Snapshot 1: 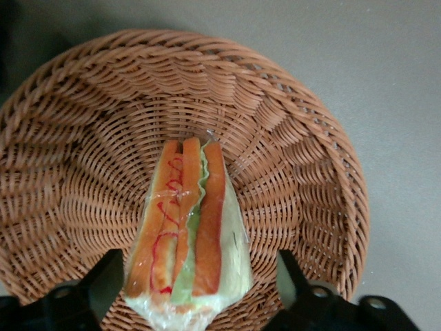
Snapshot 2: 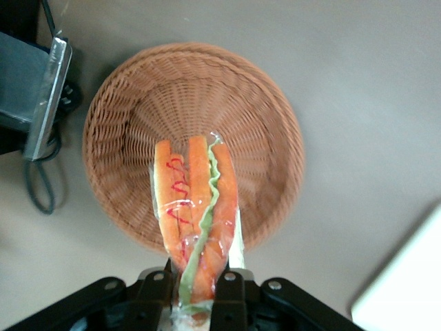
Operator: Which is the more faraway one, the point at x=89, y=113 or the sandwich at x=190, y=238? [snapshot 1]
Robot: The point at x=89, y=113.
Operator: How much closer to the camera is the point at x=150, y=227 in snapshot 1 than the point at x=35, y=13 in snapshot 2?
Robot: 21.9 centimetres.
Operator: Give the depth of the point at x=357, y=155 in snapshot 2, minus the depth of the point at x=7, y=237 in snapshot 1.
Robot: 16.7 centimetres.
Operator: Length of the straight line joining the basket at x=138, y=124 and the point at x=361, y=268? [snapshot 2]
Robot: 41.9 centimetres.
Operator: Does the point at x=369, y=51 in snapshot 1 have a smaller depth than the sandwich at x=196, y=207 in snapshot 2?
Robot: No.
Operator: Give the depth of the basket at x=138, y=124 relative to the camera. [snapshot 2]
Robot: 38.6 centimetres.
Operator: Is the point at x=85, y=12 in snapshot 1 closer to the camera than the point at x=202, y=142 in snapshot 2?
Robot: No.
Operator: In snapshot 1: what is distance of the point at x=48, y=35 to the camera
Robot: 21.7 centimetres.
